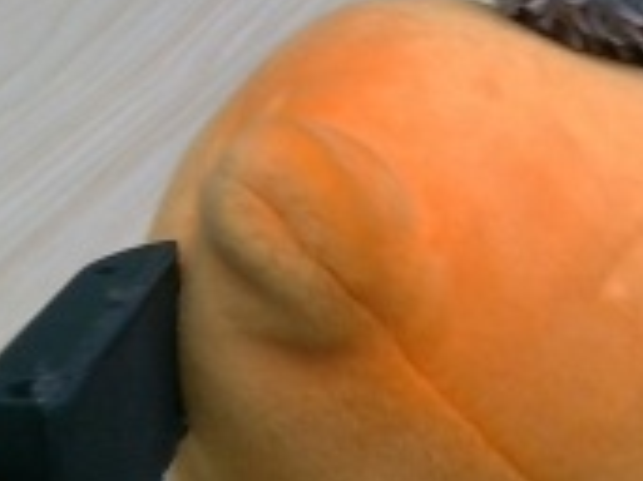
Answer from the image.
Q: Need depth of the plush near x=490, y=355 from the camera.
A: The plush near x=490, y=355 sits about 8.0 centimeters away.
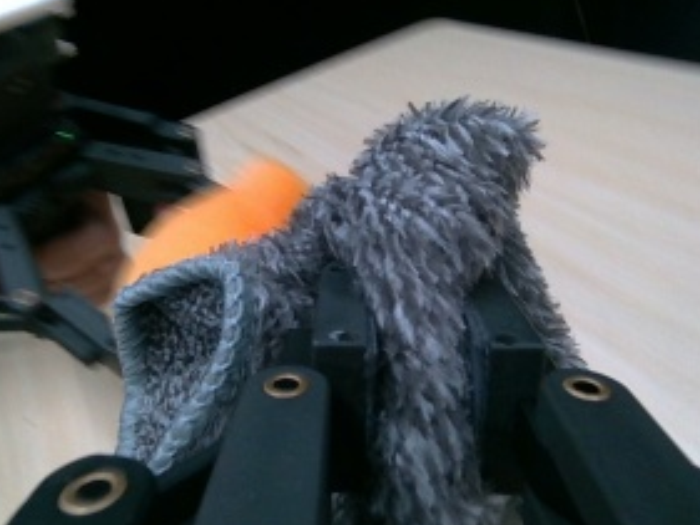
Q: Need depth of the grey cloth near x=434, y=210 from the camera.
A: The grey cloth near x=434, y=210 sits about 8.5 centimeters away.
